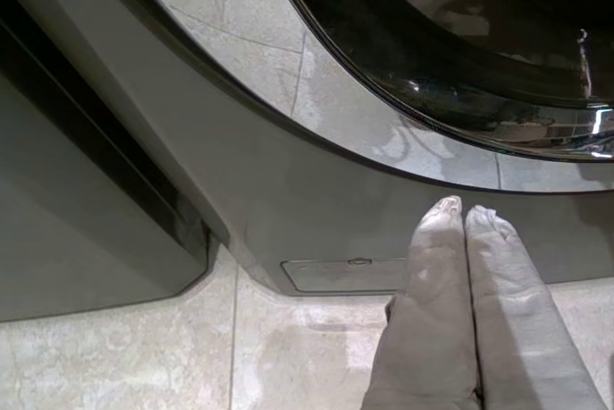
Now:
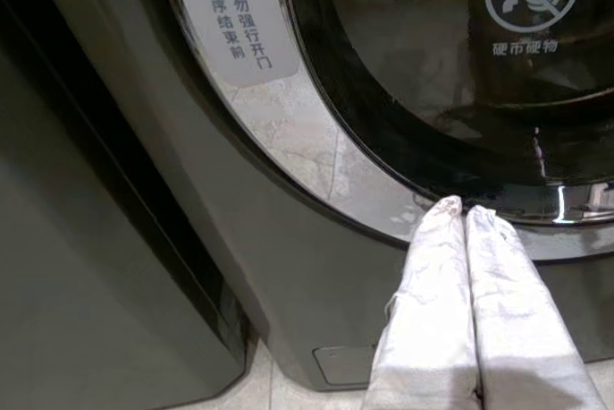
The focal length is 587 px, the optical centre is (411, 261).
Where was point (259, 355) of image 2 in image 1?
[222, 254]
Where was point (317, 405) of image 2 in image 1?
[286, 309]
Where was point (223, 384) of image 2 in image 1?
[183, 284]
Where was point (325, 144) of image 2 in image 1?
[288, 42]
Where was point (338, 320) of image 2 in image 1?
[308, 237]
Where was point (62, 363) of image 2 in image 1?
out of view
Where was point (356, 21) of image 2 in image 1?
out of view
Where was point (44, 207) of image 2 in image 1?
out of view
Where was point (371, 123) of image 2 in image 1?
[354, 20]
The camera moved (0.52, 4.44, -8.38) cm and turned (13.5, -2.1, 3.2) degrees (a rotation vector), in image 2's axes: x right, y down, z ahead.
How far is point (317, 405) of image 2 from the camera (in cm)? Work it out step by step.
Same point in image 1: (286, 309)
Lens distortion: small
Without the rotation = (286, 309) rotated by (-13.5, 2.1, -3.2) degrees = (310, 460)
Disparity in y = 460 - 405 = 55 px
Pixels from centre = 460 - 261 = 199 px
Depth = (focal length * move down - pixels from centre * move ahead) / disparity = (587 * 4.44 - 199 * (-8.38)) / 55 = (2606.28 - (-1667.62)) / 55 = 4273.9 / 55 = 77.7 cm
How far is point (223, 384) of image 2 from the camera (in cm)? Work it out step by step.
Same point in image 1: (183, 284)
Lens distortion: small
Without the rotation = (183, 284) rotated by (-13.5, 2.1, -3.2) degrees = (204, 438)
Disparity in y = 438 - 384 = 54 px
Pixels from centre = 438 - 261 = 177 px
Depth = (focal length * move down - pixels from centre * move ahead) / disparity = (587 * 4.44 - 177 * (-8.38)) / 54 = (2606.28 - (-1483.26)) / 54 = 4089.54 / 54 = 75.7 cm
